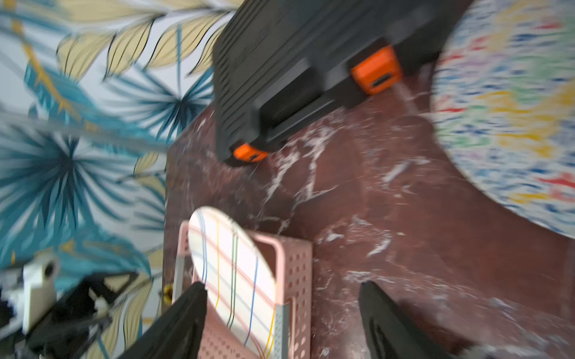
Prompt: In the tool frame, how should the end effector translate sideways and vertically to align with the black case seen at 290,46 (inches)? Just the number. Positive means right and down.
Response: (0.3, -4.4)

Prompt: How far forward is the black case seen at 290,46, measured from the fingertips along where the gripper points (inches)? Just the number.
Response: 10.3

